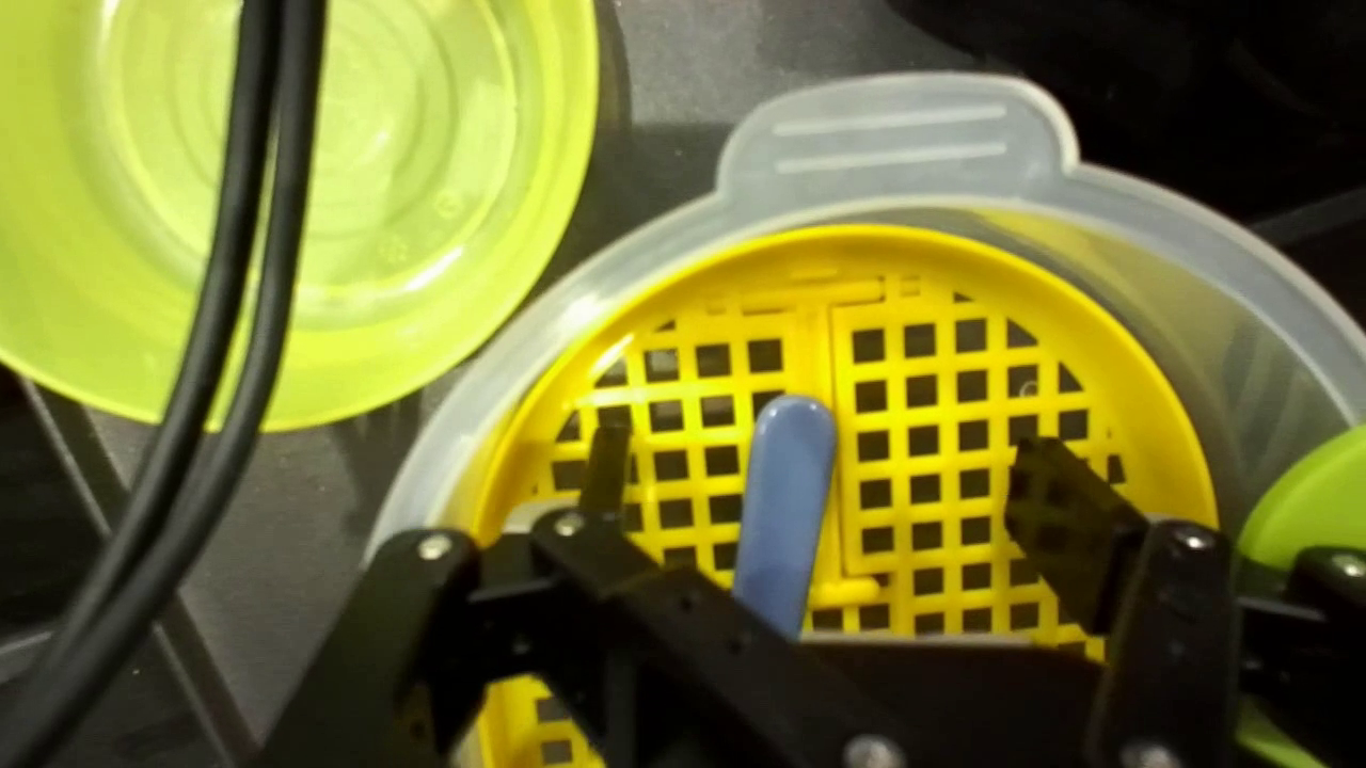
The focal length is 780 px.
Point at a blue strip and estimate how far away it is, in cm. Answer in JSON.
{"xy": [788, 511], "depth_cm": 16.1}
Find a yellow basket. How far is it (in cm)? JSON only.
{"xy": [854, 244], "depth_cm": 15.2}
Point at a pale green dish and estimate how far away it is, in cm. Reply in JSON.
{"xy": [554, 202], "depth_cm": 13.6}
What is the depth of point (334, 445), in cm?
18.9
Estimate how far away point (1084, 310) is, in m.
0.150
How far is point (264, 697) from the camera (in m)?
0.201
